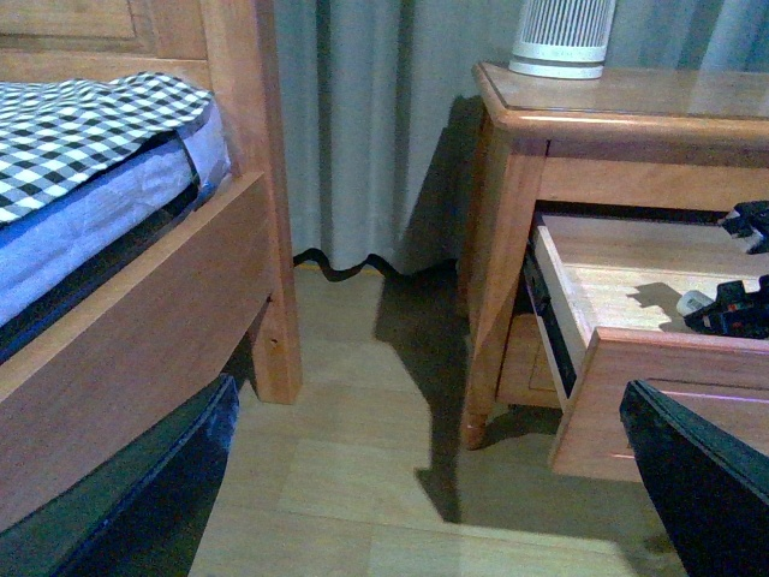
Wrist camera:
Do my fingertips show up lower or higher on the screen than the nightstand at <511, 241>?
Lower.
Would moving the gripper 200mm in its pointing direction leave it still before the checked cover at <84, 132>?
Yes.
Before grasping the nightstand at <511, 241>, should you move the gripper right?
Yes.
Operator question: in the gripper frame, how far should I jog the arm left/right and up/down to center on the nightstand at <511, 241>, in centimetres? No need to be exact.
right: 13, then down: 14
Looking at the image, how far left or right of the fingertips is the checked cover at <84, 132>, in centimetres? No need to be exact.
left: 23
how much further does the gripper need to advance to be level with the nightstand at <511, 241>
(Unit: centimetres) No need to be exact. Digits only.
40
